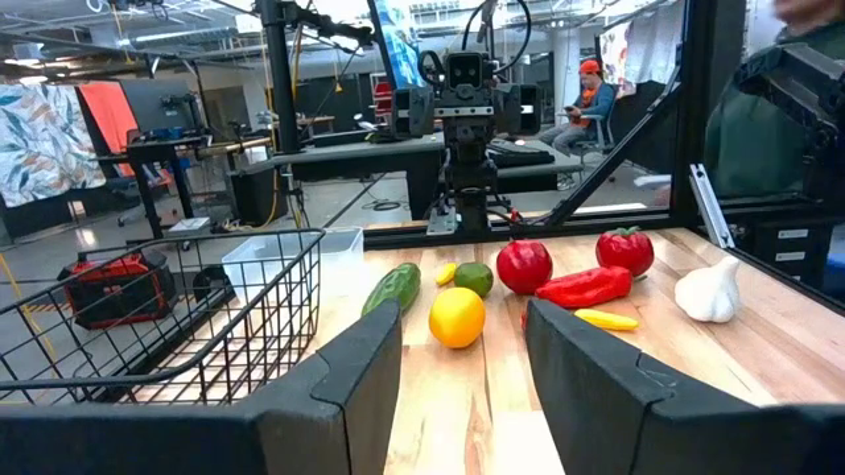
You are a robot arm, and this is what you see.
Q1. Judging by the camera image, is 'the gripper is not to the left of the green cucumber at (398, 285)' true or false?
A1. true

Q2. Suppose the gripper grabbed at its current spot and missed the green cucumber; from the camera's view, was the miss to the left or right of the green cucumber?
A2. right

